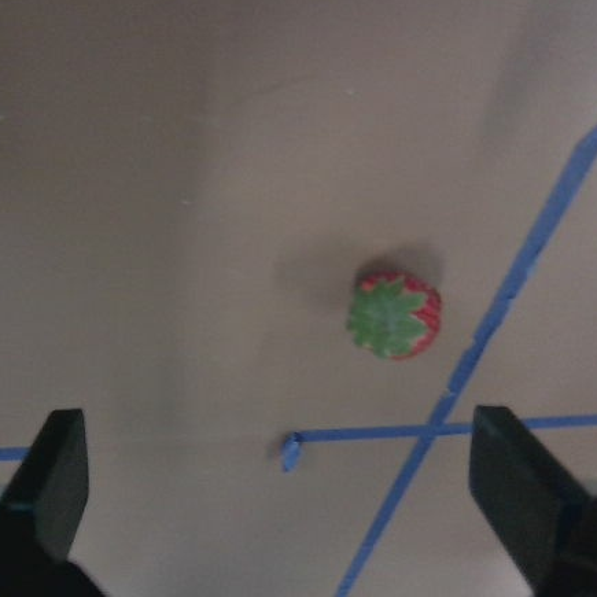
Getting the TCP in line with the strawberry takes 1.7 inches right and 0.5 inches up.
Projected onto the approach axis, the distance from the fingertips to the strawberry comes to 2.4 inches.
